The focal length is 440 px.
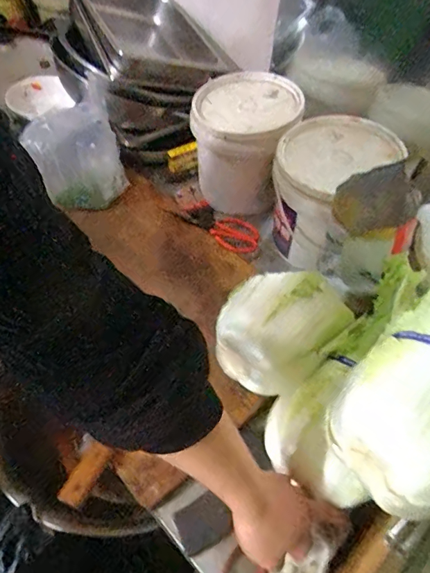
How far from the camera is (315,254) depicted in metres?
0.748

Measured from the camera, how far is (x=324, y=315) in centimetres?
56.8

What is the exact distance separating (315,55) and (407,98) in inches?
11.46

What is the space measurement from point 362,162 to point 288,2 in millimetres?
596

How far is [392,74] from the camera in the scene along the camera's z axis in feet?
2.755

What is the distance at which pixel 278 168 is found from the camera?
698 mm

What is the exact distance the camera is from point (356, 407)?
16.97 inches

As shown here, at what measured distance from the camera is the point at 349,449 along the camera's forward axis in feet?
1.367

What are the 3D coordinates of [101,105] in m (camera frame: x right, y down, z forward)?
(-0.216, -0.344, 0.831)

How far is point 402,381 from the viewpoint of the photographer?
418mm

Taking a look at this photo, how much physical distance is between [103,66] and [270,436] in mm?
726

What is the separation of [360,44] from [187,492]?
92.2 centimetres

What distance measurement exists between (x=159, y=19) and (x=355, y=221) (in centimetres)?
78.8

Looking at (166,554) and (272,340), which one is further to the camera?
(166,554)

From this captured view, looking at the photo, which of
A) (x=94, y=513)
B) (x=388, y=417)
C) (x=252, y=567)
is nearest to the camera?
(x=388, y=417)

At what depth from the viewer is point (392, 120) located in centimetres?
83.3

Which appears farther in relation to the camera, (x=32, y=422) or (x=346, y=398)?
(x=32, y=422)

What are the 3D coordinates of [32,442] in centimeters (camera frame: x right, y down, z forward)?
(-34.0, 29.2, 81.4)

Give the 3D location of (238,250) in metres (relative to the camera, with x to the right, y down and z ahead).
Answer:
(0.045, -0.069, 0.844)

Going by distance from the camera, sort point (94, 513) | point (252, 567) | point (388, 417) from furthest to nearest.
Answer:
point (94, 513), point (252, 567), point (388, 417)

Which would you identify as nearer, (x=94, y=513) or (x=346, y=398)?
(x=346, y=398)

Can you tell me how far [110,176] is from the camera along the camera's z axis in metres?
0.847

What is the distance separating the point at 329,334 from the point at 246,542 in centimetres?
26.3
